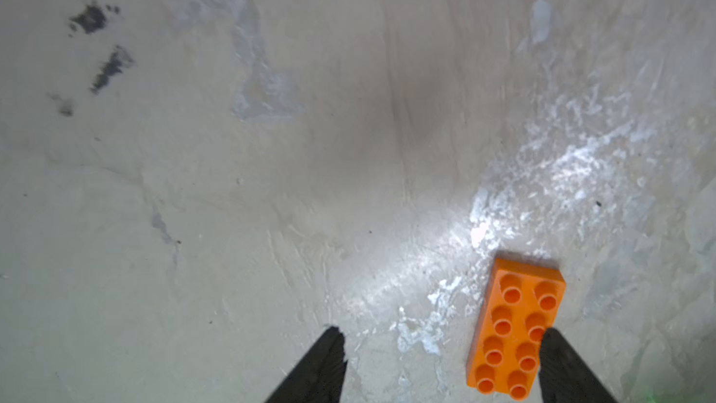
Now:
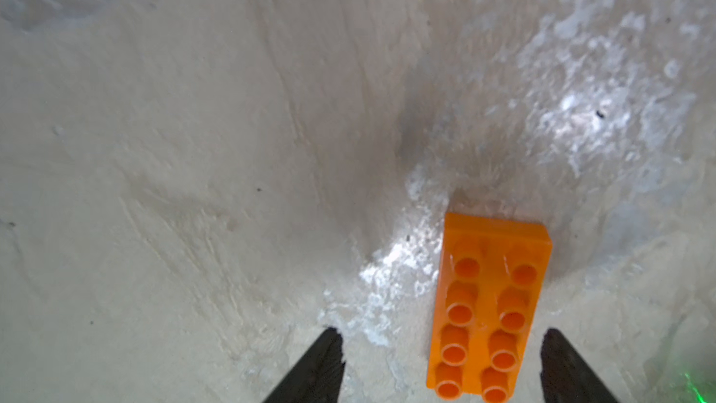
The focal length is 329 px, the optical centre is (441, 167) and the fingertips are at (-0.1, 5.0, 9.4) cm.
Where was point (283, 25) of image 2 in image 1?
[412, 134]
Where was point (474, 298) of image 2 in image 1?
[511, 318]
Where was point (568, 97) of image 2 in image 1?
[580, 191]
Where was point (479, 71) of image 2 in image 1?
[528, 171]
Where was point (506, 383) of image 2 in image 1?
[526, 383]
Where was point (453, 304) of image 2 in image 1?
[499, 320]
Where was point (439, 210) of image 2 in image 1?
[490, 256]
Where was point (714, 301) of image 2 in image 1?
[668, 332]
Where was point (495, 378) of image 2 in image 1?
[519, 378]
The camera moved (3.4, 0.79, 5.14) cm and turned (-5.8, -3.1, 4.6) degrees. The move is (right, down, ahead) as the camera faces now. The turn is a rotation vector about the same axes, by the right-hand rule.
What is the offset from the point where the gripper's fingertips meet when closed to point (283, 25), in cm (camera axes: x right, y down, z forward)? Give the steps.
In image 1: (412, 134)
Lens distortion: small
Corrected for the turn = (412, 134) rotated by (5.8, 3.1, -4.6) degrees = (426, 102)
Disparity in x = 426 - 283 = 143 px
Pixels from centre = 426 - 441 = -15 px
Depth = (focal length * move right - pixels from centre * move ahead) / disparity = (329 * 3.4 - (-15) * 5.14) / 143 = (1118.6 - (-77.1)) / 143 = 1195.7 / 143 = 8.4 cm
Right of the camera: about -4.1 cm
Down from the camera: about -3.4 cm
From the fingertips = (right, down, depth) - fingertips = (-4.1, -3.4, 8.4) - (-0.1, 5.0, 9.4) = (-4.0, -8.4, -1.0) cm
Between the fingers? no
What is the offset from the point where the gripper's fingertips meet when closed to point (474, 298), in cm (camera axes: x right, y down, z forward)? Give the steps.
In image 1: (511, 318)
Lens distortion: small
Corrected for the turn = (511, 318) rotated by (5.8, 3.1, -4.6) degrees = (537, 275)
Disparity in x = 537 - 474 = 63 px
Pixels from centre = 537 - 441 = 96 px
Depth = (focal length * move right - pixels from centre * move ahead) / disparity = (329 * 3.4 - 96 * 5.14) / 63 = (1118.6 - 493.44) / 63 = 625.16 / 63 = 9.9 cm
Right of the camera: about 1.0 cm
Down from the camera: about 3.7 cm
From the fingertips = (right, down, depth) - fingertips = (1.0, 3.7, 9.9) - (-0.1, 5.0, 9.4) = (1.1, -1.3, 0.5) cm
Between the fingers? maybe
